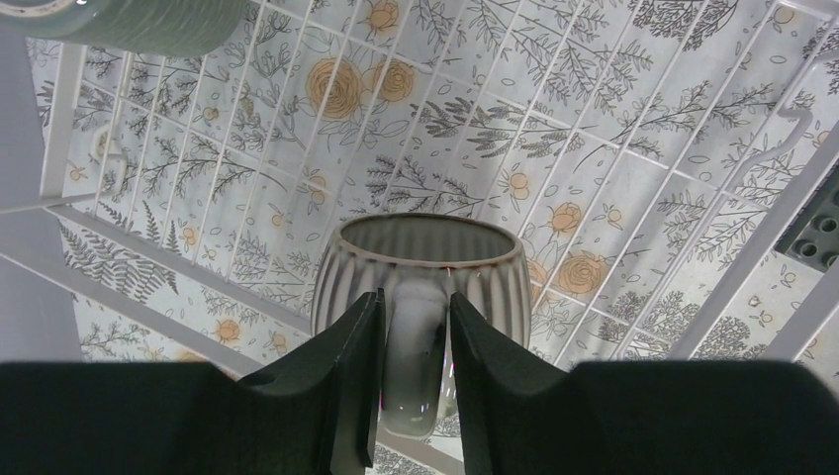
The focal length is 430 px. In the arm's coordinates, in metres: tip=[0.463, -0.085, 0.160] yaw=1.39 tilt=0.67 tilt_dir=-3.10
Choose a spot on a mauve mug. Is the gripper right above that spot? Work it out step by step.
Mauve mug: at (386, 261)
Going straight down, the gripper lands at: (415, 295)
Gap right in the picture ~ -0.012 m
Gap up in the picture ~ 0.010 m
Picture right, in the arm's axes = (cos(yaw), sin(yaw)) = (cos(1.39), sin(1.39)) = (0.180, 0.984)
Picture up, in the arm's axes = (-sin(yaw), cos(yaw)) = (-0.984, 0.180)
Move = gap right * picture right + gap up * picture up = -0.012 * (0.180, 0.984) + 0.010 * (-0.984, 0.180) = (-0.012, -0.010) m
Goal = tip + move = (0.463, -0.085) + (-0.012, -0.010) = (0.451, -0.095) m
Distance to move = sqrt((-0.012)**2 + (-0.010)**2) = 0.016 m
Lined up (within 0.02 m)? 0.016 < 0.02, so yes
